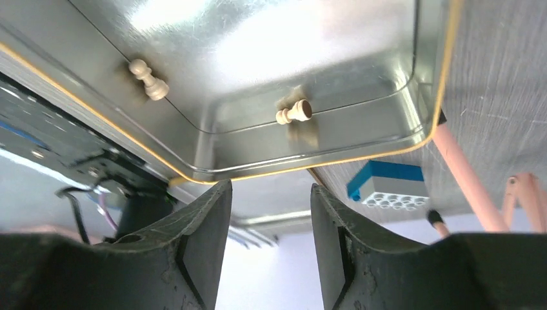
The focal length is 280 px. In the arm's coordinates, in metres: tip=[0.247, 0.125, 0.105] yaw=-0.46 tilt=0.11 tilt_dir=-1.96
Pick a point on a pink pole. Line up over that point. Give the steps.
Pink pole: at (473, 190)
Where the gripper would land: (270, 72)
Offset right in the image: about 0.147 m
Offset up in the image: about -0.043 m
Image right, in the arm's axes = (cos(yaw), sin(yaw)) = (cos(-0.46), sin(-0.46)) = (0.896, -0.444)
Image up, in the arm's axes = (-sin(yaw), cos(yaw)) = (0.444, 0.896)
Move = offset right * image right + offset up * image up = 0.147 * (0.896, -0.444) + (-0.043) * (0.444, 0.896) = (0.113, -0.104) m
Target = tip + move = (0.247, 0.125) + (0.113, -0.104) = (0.360, 0.021) m
Distance to move = sqrt(0.113^2 + (-0.104)^2) = 0.154 m
Lined up already (within 0.02 m)? 0.154 >= 0.02, so no
